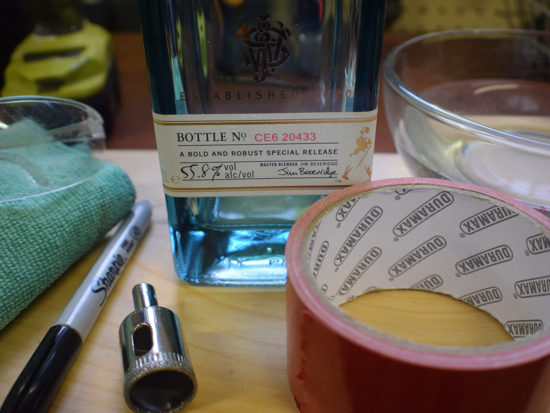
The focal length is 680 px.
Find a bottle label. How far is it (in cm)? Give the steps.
Location: (264, 153)
Edge pixels: (159, 155), (372, 149)
Apparent size = sqrt((372 - 159)^2 + (155 - 149)^2) = 213 px
Actual size: about 6.6 cm
Distance from the camera = focal length * actual size / apparent size = 680 * 6.6 / 213 = 21.1 cm
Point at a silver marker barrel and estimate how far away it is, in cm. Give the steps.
Location: (106, 272)
Edge pixels: (71, 327), (147, 202)
Apparent size = sqrt((147 - 71)^2 + (327 - 202)^2) = 146 px
Actual size: about 4.9 cm
Distance from the camera = focal length * actual size / apparent size = 680 * 4.9 / 146 = 22.8 cm
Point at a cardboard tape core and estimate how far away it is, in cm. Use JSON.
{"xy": [445, 256], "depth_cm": 22.2}
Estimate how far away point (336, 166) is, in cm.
21.3
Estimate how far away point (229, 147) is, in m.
0.208
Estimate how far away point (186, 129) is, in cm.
20.4
